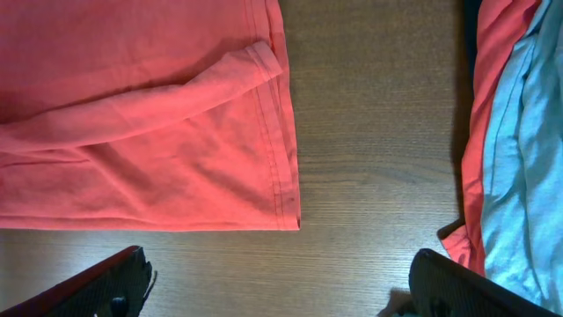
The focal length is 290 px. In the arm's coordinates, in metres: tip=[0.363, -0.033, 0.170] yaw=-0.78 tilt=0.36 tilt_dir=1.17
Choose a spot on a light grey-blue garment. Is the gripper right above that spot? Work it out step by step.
Light grey-blue garment: at (522, 157)
Spot straight below the gripper: (306, 176)
Error right in the image ≈ 0.166 m
Error up in the image ≈ 0.024 m
Image right, in the arm's axes = (cos(yaw), sin(yaw)) = (cos(-0.78), sin(-0.78)) = (0.711, -0.703)
Image up, in the arm's axes = (-sin(yaw), cos(yaw)) = (0.703, 0.711)
Move = error right × image right + error up × image up = 0.166 × (0.711, -0.703) + 0.024 × (0.703, 0.711) = (0.135, -0.100) m
New position = tip + move = (0.363, -0.033) + (0.135, -0.100) = (0.498, -0.133) m
Distance to move = √(0.135² + (-0.100)²) = 0.168 m
Lined up (within 0.02 m)? 0.168 ≥ 0.02, so no
